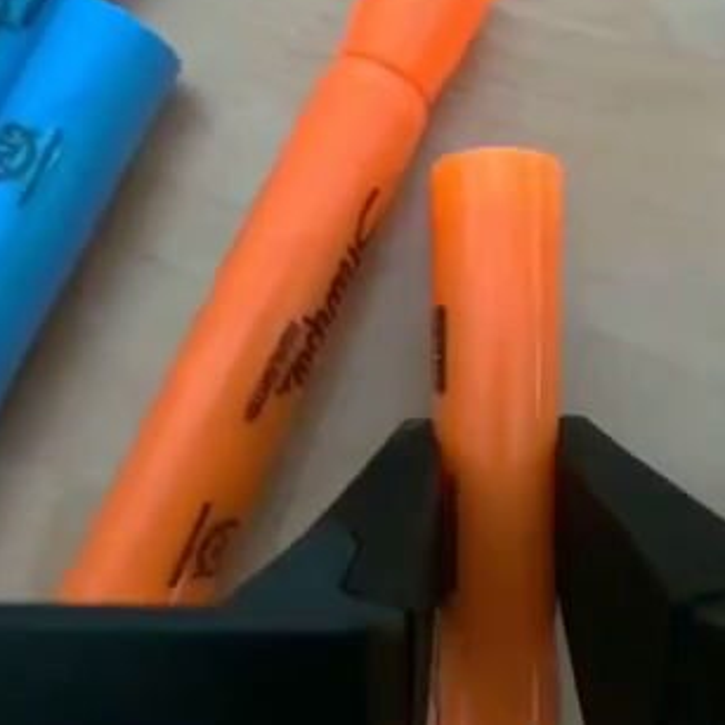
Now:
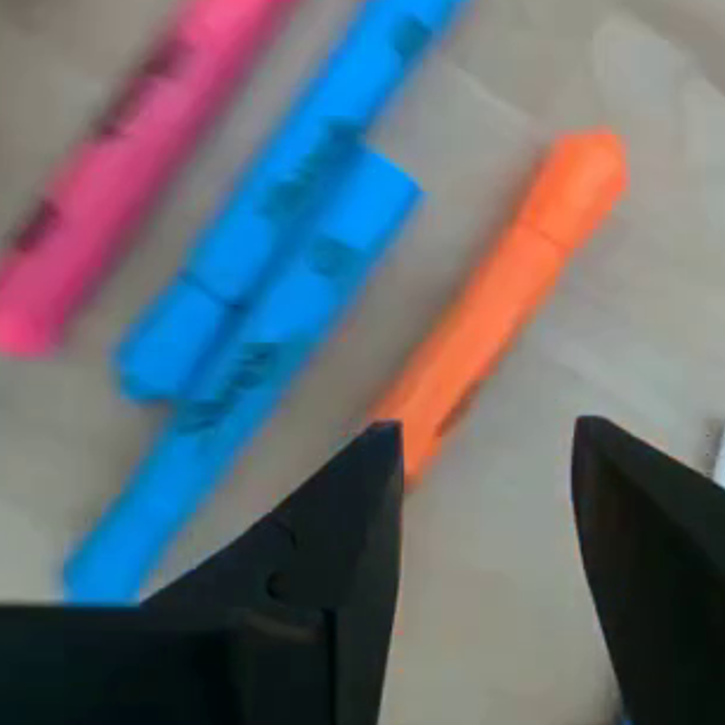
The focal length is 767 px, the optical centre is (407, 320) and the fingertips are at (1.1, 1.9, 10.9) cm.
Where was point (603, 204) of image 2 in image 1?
out of view
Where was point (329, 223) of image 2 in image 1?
[14, 105]
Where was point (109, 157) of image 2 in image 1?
out of view
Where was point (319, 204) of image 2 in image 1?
[3, 88]
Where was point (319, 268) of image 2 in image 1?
out of view
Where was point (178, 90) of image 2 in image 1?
out of view
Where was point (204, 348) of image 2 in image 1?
out of view
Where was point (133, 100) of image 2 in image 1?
out of view
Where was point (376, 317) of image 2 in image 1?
[165, 274]
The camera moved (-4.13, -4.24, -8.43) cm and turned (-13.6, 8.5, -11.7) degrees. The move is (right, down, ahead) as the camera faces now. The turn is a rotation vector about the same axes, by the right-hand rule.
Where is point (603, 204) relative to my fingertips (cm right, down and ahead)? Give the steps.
Match in image 1: out of view, so can't triangulate
Depth by eye ≈ 18.3 cm
Right of the camera = (x - centre x) · depth / focal length = (603 - 407) · 18.3 / 767 = 4.7 cm
Down from the camera = (y - centre y) · depth / focal length = (204 - 320) · 18.3 / 767 = -2.8 cm
From the fingertips = (right, down, depth) - fingertips = (4.7, -2.8, 18.3) - (1.1, 1.9, 10.9) = (3.6, -4.7, 7.4) cm
Between the fingers? no
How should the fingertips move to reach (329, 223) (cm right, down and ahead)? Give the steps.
Match in image 1: (14, 105)
Lens distortion: small
With the camera's turn undone = (14, 105) rotated by (13.6, -8.5, 11.7) degrees = (-118, -253)
Disparity in y = -253 - 223 = -476 px
Pixels from centre = -253 - 320 = -573 px
Depth = (focal length · move down - pixels from centre · move ahead) / disparity = (767 · (-4.24) - (-573) · (-8.43)) / (-476) = (-3252.08 - 4830.39) / (-476) = -8082.47 / (-476) = 17.0 cm
Right of the camera = (x - centre x) · depth / focal length = (329 - 407) · 17.0 / 767 = -1.7 cm
Down from the camera = (y - centre y) · depth / focal length = (223 - 320) · 17.0 / 767 = -2.1 cm
From the fingertips = (right, down, depth) - fingertips = (-1.7, -2.1, 17.0) - (1.1, 1.9, 10.9) = (-2.8, -4.0, 6.1) cm
Between the fingers? no
